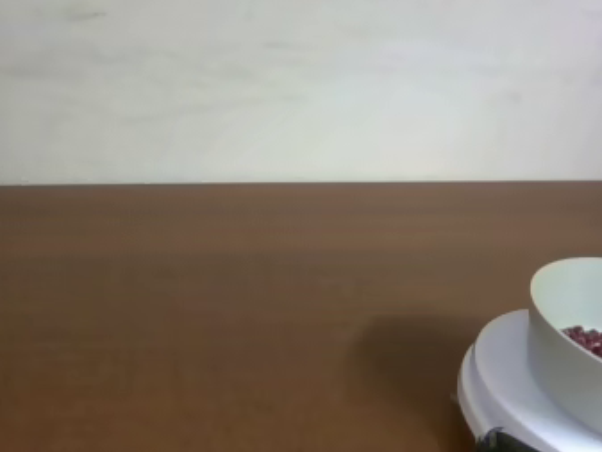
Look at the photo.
**Question:** Tell me how far into the scene the point at (16, 406) sits, measured from the camera.
A) 0.14 meters
B) 0.31 meters
**Answer:** B

**Question:** How far would I have to move to get from the point at (476, 347) to the point at (297, 183) in a straight line?
A) 0.03 meters
B) 0.07 meters
C) 0.34 meters
D) 0.16 meters
**Answer:** C

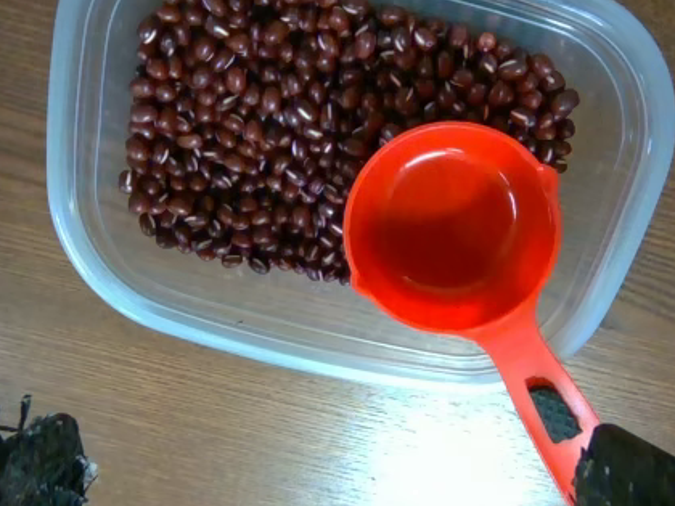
**Question:** Tell me how far into the scene the point at (436, 407) sits, measured from the camera.
A) 0.35 meters
B) 0.24 meters
**Answer:** B

**Question:** How far would I have to move to get from the point at (58, 498) to the point at (164, 407) in a straight line?
A) 0.11 meters
B) 0.17 meters
**Answer:** B

